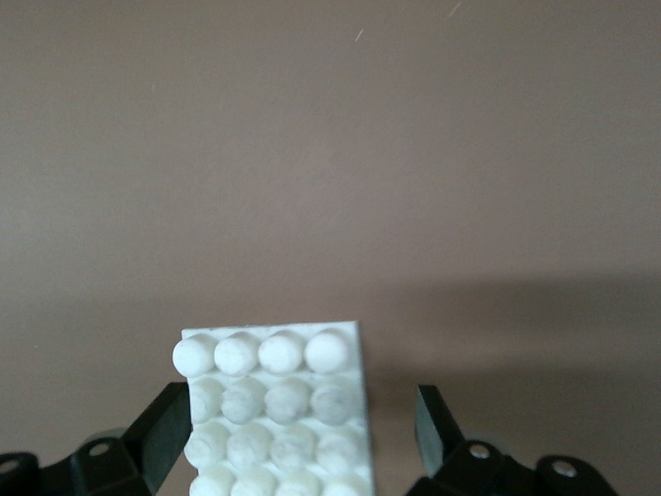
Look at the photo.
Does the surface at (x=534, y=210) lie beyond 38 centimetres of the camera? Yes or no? No
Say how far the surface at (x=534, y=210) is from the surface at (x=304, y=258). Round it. Around 14 centimetres
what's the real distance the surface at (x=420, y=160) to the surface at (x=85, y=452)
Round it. Around 21 centimetres
